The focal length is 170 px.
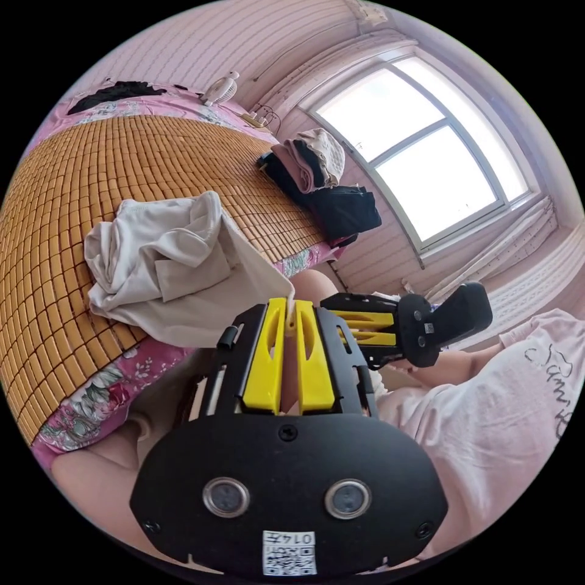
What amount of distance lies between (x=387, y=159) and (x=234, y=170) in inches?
82.49

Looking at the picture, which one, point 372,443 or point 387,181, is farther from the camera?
point 387,181

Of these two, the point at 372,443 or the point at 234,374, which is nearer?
the point at 372,443

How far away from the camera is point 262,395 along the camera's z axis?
62 mm

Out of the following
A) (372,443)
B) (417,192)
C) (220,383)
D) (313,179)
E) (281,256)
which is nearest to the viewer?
(372,443)

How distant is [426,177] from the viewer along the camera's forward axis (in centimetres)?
141.7

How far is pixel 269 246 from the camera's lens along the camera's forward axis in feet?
1.778

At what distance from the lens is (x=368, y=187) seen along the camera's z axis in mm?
1730

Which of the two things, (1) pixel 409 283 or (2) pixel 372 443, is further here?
(1) pixel 409 283

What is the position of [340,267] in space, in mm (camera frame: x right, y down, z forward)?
(660, -440, 2352)

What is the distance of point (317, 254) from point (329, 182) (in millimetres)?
398

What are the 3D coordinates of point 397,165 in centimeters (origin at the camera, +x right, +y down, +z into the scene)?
(131.1, -169.1, 154.0)

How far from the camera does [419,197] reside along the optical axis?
157.9 cm

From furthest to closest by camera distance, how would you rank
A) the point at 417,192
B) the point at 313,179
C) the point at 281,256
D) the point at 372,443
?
the point at 417,192 > the point at 313,179 > the point at 281,256 > the point at 372,443

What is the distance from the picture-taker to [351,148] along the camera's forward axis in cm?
160.8

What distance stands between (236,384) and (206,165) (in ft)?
2.448

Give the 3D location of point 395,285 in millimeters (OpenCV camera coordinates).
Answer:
(1343, -178, 2039)

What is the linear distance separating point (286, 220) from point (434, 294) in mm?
2037

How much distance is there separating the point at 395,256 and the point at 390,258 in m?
0.066

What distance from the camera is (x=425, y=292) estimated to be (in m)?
1.806

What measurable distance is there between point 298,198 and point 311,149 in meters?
0.266

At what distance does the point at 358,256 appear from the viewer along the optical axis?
7.068ft

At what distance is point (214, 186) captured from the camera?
0.466 metres
